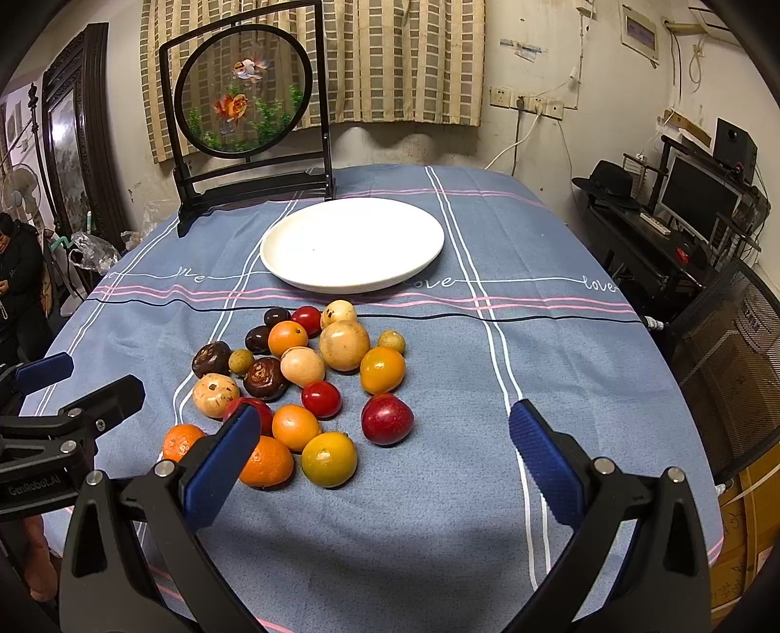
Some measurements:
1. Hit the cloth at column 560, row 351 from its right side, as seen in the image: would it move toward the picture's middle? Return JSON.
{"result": "yes"}
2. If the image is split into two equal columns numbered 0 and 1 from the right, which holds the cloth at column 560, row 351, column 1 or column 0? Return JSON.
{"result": "column 0"}
